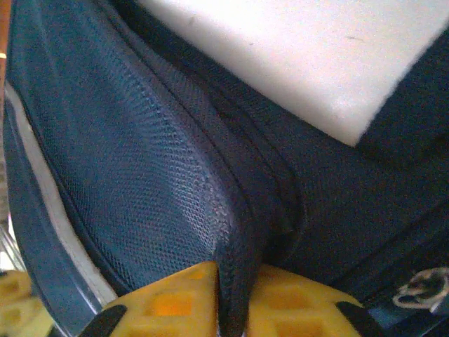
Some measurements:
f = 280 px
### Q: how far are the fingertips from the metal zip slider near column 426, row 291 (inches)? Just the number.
2.7

